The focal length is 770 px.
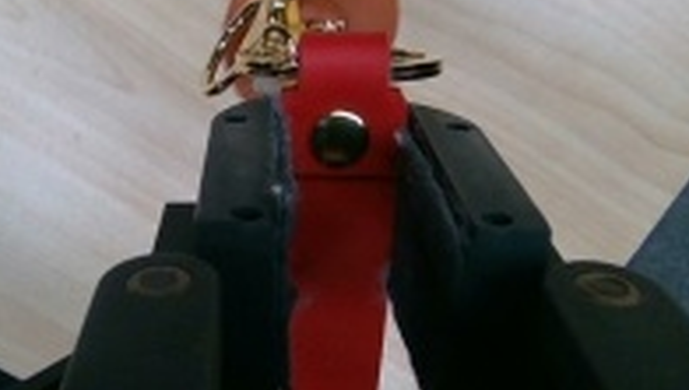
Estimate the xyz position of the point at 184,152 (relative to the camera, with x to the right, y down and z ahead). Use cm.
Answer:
(-6.6, -1.8, 31.0)

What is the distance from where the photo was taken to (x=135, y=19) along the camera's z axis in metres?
0.29

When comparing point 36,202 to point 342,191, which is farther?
point 36,202

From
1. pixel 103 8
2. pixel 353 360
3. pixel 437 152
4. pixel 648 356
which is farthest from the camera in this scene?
pixel 103 8

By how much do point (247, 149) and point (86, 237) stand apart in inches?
9.49

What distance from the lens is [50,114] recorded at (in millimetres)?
296

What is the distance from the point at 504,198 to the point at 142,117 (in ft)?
0.80

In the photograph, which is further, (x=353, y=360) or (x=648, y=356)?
(x=353, y=360)

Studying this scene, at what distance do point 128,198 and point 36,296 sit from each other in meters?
0.06

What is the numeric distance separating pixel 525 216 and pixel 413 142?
0.02 metres

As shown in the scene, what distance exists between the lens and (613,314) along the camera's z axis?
0.07m

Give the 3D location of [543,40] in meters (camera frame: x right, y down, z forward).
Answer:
(0.083, -0.066, 0.326)

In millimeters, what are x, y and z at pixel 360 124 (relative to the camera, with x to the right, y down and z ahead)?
(2, -9, 98)

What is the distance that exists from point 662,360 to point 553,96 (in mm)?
281

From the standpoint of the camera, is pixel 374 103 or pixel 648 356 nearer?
pixel 648 356

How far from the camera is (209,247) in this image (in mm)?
78

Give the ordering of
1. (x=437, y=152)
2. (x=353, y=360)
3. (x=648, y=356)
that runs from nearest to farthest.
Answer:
(x=648, y=356) → (x=437, y=152) → (x=353, y=360)

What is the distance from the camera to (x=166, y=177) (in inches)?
12.27

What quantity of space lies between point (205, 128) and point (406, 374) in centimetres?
14.9

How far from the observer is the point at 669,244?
1.12 meters

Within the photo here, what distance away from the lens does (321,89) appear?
0.314ft

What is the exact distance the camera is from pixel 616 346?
0.07 metres

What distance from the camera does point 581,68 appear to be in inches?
13.12
